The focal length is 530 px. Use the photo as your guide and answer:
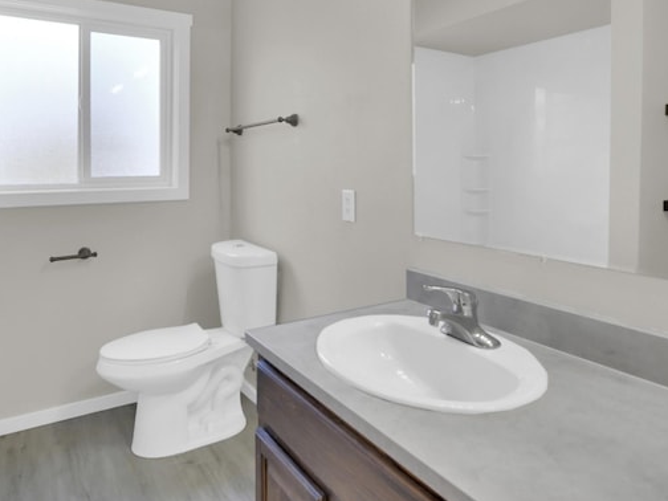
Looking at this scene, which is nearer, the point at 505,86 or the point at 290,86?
the point at 505,86

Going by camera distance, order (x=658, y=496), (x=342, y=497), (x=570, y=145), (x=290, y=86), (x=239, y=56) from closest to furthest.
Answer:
(x=658, y=496) → (x=342, y=497) → (x=570, y=145) → (x=290, y=86) → (x=239, y=56)

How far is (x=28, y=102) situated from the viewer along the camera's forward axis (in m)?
2.46

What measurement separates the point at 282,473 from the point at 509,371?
20.6 inches

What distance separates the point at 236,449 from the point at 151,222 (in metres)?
1.23

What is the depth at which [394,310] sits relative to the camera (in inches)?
59.1

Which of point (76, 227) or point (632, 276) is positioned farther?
point (76, 227)

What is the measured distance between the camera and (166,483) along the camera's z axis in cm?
211

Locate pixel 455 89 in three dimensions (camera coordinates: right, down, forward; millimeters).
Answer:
(329, -438, 1452)

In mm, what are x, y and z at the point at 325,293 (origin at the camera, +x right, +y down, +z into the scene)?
(-36, 174, 2160)

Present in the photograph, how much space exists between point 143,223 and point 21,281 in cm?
63

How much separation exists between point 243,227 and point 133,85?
0.94 meters

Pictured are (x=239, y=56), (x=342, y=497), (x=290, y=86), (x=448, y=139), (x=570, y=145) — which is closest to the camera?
(x=342, y=497)

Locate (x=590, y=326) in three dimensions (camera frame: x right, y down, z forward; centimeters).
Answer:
(53, 16, 112)

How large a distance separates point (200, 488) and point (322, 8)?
193 cm

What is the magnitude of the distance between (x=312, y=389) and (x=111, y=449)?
174 centimetres

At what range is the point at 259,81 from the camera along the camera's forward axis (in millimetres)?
2597

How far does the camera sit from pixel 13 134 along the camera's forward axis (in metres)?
2.44

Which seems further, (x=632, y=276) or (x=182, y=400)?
(x=182, y=400)

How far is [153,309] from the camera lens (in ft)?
9.22

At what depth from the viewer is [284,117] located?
236cm

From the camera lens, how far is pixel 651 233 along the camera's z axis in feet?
3.44

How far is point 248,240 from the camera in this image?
2787 millimetres
